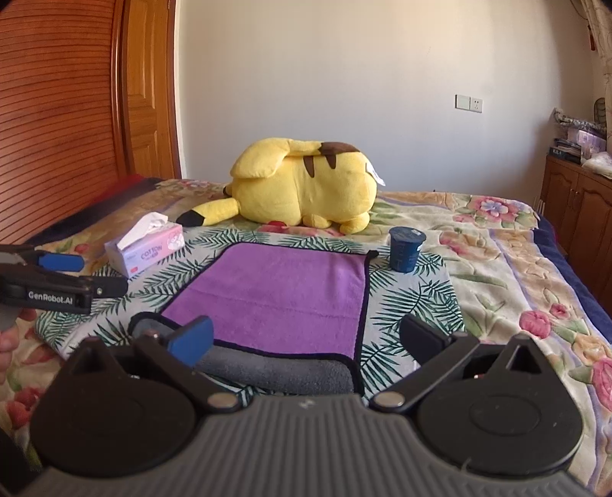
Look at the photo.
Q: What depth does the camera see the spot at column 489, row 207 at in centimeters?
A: 78.9 cm.
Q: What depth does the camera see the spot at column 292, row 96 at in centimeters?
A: 151.1 cm.
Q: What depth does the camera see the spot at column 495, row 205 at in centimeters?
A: 79.0 cm.
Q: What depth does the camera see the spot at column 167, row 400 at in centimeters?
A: 5.2 cm.
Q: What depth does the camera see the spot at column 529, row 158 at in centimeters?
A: 124.7 cm.
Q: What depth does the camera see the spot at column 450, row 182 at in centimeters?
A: 148.7 cm.
